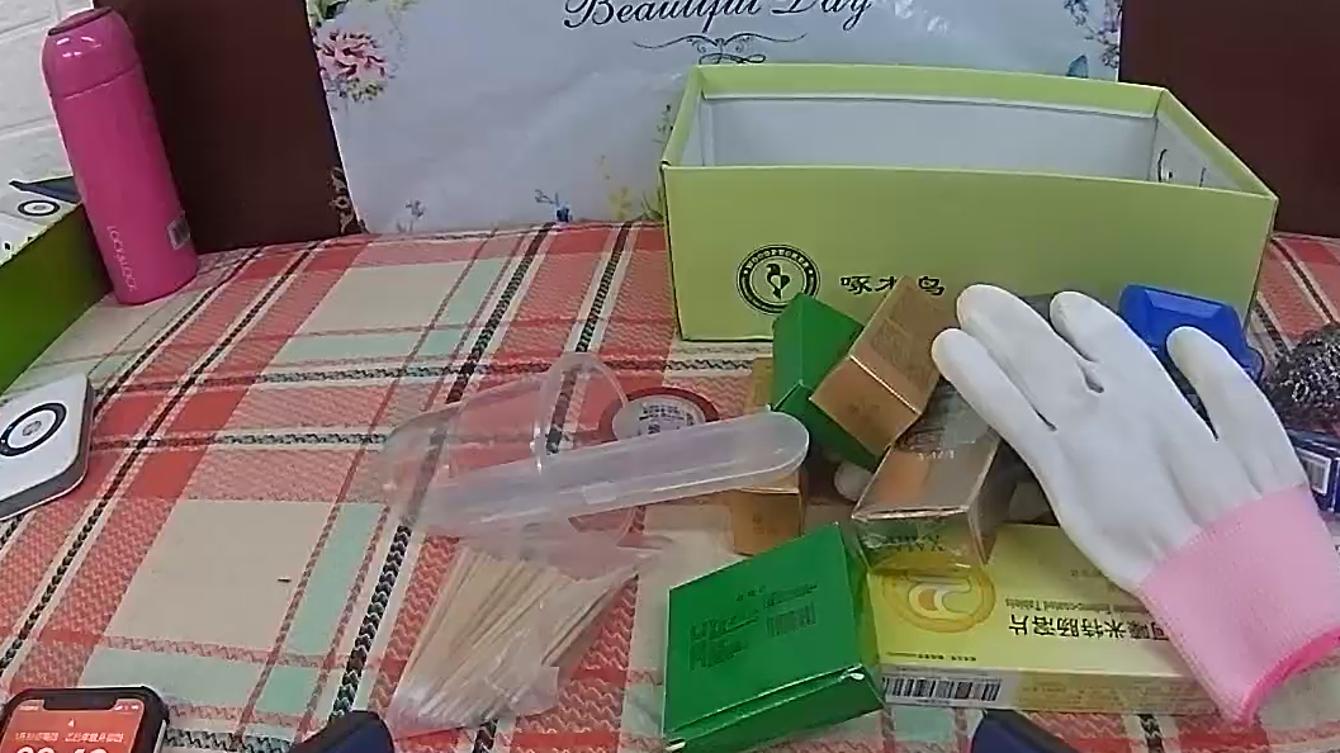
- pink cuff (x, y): (1246, 598)
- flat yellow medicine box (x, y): (1021, 633)
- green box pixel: (767, 639)
